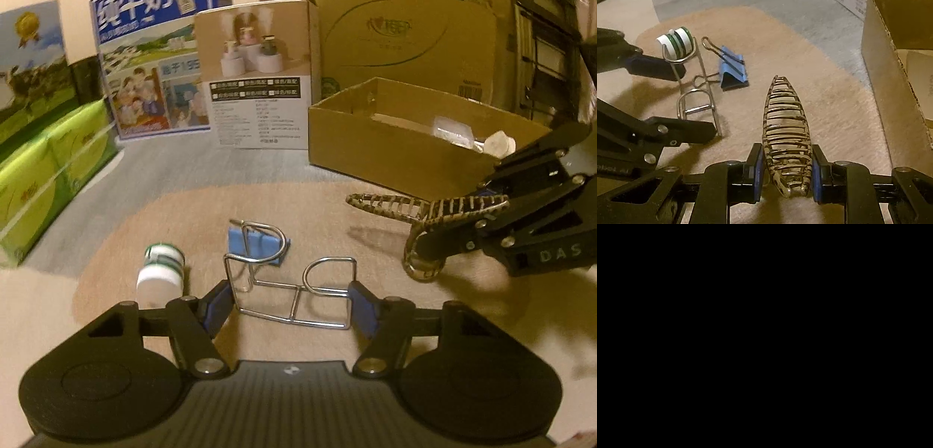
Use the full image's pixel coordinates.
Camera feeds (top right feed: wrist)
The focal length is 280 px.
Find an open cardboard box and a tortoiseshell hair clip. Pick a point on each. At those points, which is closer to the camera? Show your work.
Open cardboard box: pixel (883, 64), depth ≈ 19.4 cm
Tortoiseshell hair clip: pixel (786, 134), depth ≈ 12.7 cm
Compare the depths: 12.7 < 19.4
Closer to the camera: tortoiseshell hair clip
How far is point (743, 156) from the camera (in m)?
0.193
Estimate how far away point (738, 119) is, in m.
0.218
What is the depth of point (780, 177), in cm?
11.4
